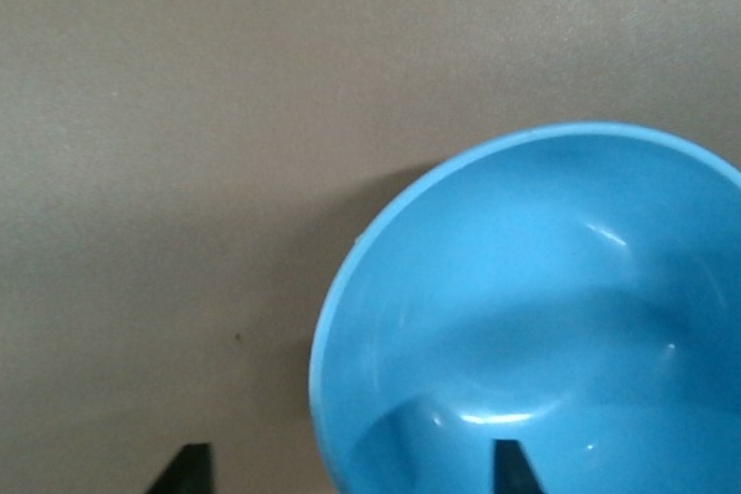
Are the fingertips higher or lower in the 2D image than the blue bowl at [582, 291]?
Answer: lower
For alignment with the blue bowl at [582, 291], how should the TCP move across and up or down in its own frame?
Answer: 2.9 in right and 1.8 in up
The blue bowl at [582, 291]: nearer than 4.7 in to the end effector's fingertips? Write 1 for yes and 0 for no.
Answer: 1
